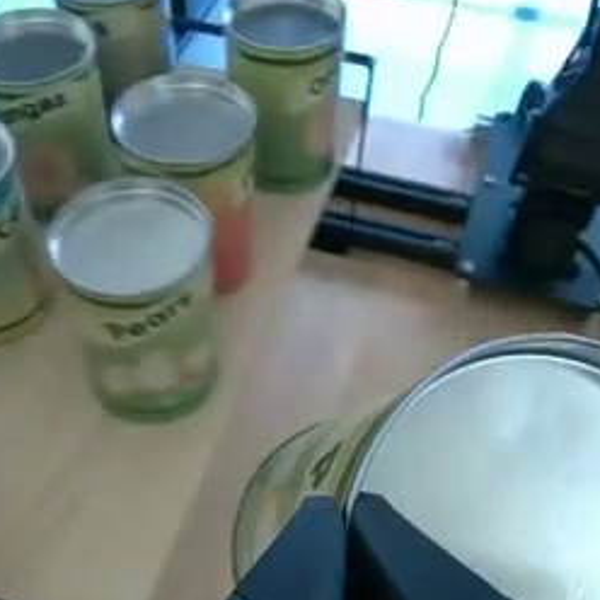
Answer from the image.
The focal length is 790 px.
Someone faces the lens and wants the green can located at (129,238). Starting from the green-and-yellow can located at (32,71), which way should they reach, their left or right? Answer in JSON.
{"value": "left"}
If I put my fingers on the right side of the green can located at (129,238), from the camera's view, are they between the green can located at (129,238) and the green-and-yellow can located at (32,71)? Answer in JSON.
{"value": "no"}
